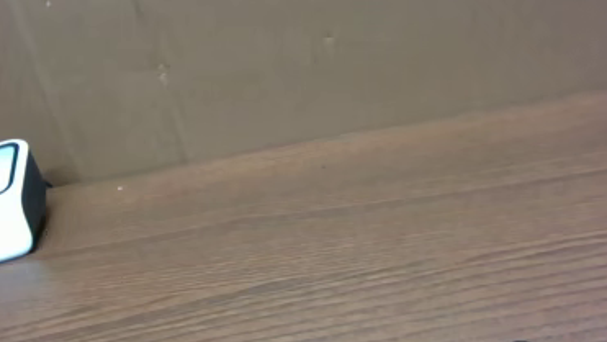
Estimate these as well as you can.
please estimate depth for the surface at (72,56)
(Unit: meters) Roughly 0.590 meters from the viewpoint.
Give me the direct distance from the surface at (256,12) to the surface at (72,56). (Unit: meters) Estimated: 0.219 meters.
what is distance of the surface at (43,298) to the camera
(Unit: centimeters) The camera is 44.3 centimeters from the surface at (43,298).
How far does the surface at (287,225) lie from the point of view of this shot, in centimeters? 48.2 centimeters.
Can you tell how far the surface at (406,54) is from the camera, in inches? The camera is 23.5 inches from the surface at (406,54).
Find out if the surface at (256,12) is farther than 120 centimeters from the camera no
